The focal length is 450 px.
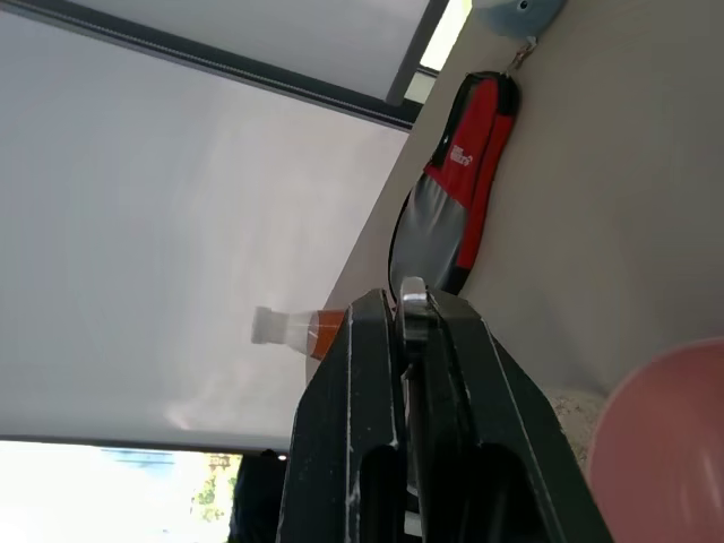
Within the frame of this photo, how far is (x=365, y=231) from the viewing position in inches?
30.65

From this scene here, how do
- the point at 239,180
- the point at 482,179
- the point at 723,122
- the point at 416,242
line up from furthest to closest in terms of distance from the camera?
the point at 239,180 → the point at 416,242 → the point at 482,179 → the point at 723,122

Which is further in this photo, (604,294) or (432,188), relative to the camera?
(432,188)

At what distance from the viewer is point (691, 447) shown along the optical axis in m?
0.212

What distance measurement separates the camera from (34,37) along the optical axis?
2.485 ft

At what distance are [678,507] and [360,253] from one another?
61.4 cm

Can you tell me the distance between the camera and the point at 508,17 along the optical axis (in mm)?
391

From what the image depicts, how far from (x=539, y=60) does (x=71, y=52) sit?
31.18 inches

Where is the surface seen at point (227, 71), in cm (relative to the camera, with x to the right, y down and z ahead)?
(-23.5, -36.3, 80.6)

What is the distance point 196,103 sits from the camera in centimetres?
85.2

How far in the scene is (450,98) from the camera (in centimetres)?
55.1

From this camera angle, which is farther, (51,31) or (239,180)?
(239,180)

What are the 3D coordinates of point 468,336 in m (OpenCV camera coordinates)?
(0.018, 0.011, 0.073)

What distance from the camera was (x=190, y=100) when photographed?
0.848 m

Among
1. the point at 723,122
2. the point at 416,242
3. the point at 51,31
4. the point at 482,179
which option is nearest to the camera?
the point at 723,122

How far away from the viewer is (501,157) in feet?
1.426

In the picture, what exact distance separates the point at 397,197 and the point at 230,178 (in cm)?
45.4

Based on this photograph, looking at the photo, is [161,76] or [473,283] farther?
[161,76]

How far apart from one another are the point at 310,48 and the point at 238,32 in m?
0.126

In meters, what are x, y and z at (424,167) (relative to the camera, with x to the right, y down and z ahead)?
(0.083, -0.126, 0.543)

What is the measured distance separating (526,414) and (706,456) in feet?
0.700

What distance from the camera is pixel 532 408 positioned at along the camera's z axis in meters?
0.063

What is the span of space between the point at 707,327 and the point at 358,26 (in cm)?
70.3
